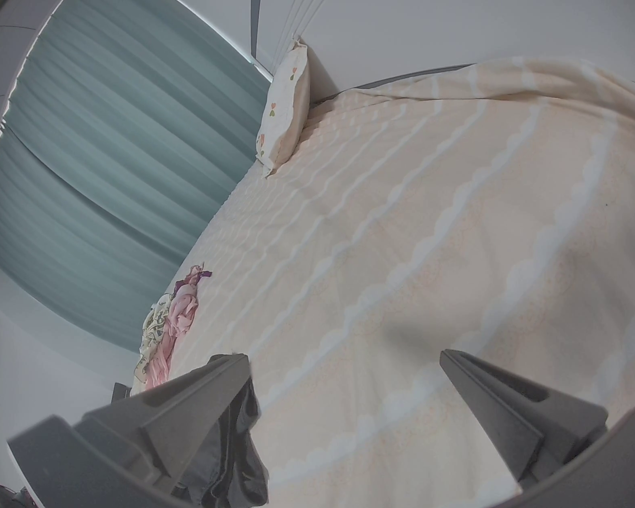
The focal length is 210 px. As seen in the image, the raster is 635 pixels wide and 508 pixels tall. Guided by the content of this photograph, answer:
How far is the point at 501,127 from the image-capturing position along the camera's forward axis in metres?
0.143

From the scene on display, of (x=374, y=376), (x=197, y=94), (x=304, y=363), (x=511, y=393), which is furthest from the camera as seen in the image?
(x=197, y=94)

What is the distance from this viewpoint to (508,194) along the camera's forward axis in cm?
11.6

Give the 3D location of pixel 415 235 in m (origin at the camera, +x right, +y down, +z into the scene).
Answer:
(0.084, -0.016, 0.168)

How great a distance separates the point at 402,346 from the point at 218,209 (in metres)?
1.762

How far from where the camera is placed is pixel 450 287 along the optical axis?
4.87 inches

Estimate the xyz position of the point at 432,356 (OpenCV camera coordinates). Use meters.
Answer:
(0.070, 0.064, 0.111)

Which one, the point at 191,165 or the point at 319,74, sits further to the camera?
the point at 191,165

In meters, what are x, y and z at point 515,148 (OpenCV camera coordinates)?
(0.172, -0.094, 0.123)

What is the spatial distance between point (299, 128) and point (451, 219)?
610mm

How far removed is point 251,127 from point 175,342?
144.9 cm

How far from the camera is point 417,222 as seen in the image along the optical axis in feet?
0.569

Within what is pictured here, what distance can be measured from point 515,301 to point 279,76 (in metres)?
0.766

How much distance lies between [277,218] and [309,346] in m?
0.281

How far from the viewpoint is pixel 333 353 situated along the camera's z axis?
0.547ft

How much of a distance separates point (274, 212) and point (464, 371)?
432 mm

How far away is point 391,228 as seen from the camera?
0.193 m

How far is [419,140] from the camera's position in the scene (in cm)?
23.1

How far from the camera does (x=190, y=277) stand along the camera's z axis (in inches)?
26.94

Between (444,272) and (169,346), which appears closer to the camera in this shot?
(444,272)

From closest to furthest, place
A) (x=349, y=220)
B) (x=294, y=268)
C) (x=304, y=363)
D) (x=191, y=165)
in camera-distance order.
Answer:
1. (x=304, y=363)
2. (x=349, y=220)
3. (x=294, y=268)
4. (x=191, y=165)

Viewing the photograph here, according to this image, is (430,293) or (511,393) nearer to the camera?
(511,393)

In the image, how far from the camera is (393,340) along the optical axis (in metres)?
0.136
